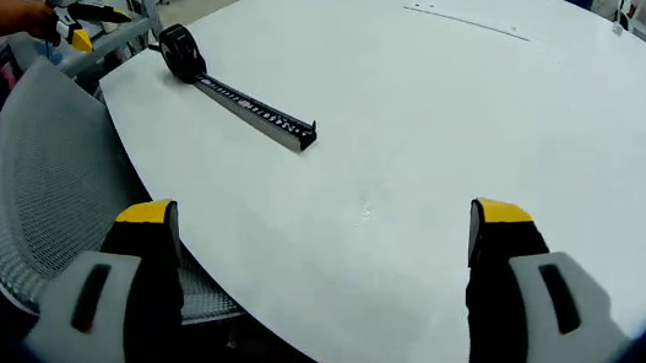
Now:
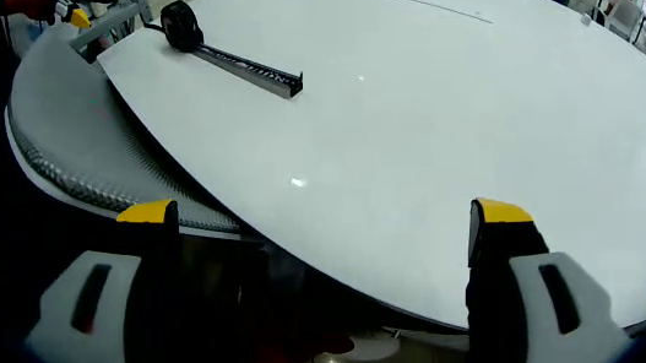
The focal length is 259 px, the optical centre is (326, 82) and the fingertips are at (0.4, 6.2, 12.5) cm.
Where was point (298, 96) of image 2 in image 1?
[310, 149]
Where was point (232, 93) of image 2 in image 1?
[234, 138]
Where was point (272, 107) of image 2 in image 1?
[279, 160]
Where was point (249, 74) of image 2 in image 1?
[253, 116]
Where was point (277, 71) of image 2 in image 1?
[286, 116]
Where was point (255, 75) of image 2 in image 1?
[260, 119]
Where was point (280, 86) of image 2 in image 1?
[288, 136]
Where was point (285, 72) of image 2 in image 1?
[295, 119]
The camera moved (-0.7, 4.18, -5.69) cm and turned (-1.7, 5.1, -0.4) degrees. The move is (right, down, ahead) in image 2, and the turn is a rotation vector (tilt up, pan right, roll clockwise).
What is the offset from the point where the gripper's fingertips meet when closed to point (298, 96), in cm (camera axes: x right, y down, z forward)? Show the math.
Same point in image 1: (310, 149)
Lens distortion: small
With the camera's turn undone = (310, 149) rotated by (1.7, -5.1, 0.4) degrees = (286, 141)
Shift in y = 141 - 96 = 45 px
Pixels from centre = 141 - 82 = 59 px
Depth = (focal length · move down - pixels from centre · move ahead) / shift = (259 · 4.18 - 59 · (-5.69)) / 45 = (1082.62 - (-335.71)) / 45 = 1418.33 / 45 = 31.5 cm
Right of the camera = (x - centre x) · depth / focal length = (298 - 326) · 31.5 / 259 = -3.4 cm
Down from the camera = (y - centre y) · depth / focal length = (96 - 82) · 31.5 / 259 = 1.7 cm
From the fingertips = (right, down, depth) - fingertips = (-3.4, 1.7, 31.5) - (0.4, 6.2, 12.5) = (-3.8, -4.5, 19.0) cm
Between the fingers? no
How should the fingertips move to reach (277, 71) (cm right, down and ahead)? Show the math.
Same point in image 1: (286, 116)
Lens distortion: small
With the camera's turn undone = (286, 116) rotated by (1.7, -5.1, 0.4) degrees = (262, 108)
Shift in y = 108 - 71 = 37 px
Pixels from centre = 108 - 82 = 26 px
Depth = (focal length · move down - pixels from centre · move ahead) / shift = (259 · 4.18 - 26 · (-5.69)) / 37 = (1082.62 - (-147.94)) / 37 = 1230.56 / 37 = 33.3 cm
Right of the camera = (x - centre x) · depth / focal length = (277 - 326) · 33.3 / 259 = -6.3 cm
Down from the camera = (y - centre y) · depth / focal length = (71 - 82) · 33.3 / 259 = -1.4 cm
From the fingertips = (right, down, depth) - fingertips = (-6.3, -1.4, 33.3) - (0.4, 6.2, 12.5) = (-6.7, -7.6, 20.8) cm
Between the fingers? no
